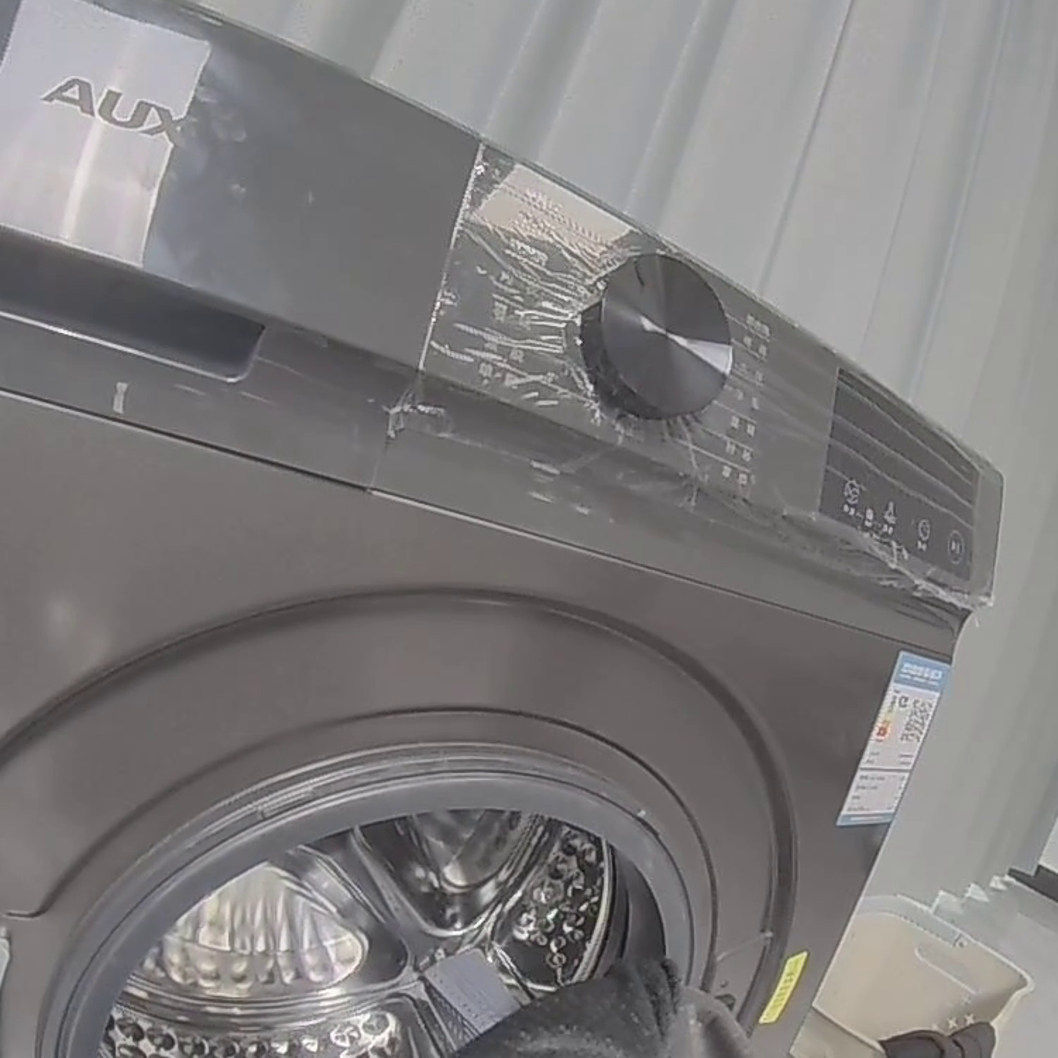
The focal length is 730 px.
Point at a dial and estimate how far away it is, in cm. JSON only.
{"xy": [655, 339], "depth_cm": 24.8}
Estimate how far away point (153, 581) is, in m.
0.194
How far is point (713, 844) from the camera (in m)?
0.375
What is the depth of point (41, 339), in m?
0.159
